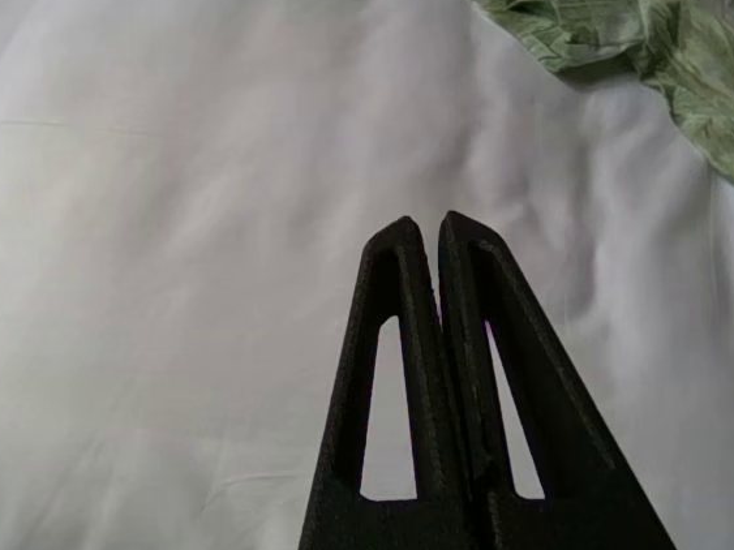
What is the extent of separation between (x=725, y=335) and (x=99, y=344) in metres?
0.257

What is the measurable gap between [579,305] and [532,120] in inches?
4.48

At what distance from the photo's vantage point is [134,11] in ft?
1.401

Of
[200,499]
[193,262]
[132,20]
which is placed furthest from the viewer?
[132,20]

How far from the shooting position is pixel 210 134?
381 mm

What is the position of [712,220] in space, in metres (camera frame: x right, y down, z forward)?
(0.164, -0.026, 0.402)

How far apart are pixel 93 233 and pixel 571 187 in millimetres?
222

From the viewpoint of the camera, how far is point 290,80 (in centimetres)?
41.5

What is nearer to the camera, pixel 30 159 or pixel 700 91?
pixel 30 159

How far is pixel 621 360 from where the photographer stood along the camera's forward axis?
348mm

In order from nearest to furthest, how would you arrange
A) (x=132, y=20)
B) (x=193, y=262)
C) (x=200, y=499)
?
(x=200, y=499) < (x=193, y=262) < (x=132, y=20)

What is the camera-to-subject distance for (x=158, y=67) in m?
0.403

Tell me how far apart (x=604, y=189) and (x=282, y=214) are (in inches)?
6.28

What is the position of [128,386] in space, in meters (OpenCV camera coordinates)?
(-0.085, 0.040, 0.297)

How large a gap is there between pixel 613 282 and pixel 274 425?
16.8cm

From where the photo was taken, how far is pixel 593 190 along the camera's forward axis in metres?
0.405

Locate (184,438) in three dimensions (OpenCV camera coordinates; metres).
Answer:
(-0.064, 0.057, 0.289)

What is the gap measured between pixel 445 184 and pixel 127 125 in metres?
0.146

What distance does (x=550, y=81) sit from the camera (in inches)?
17.78

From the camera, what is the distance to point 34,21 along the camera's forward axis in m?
0.408

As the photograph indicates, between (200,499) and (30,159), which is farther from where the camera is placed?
(30,159)

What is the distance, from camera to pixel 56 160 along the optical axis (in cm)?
35.5
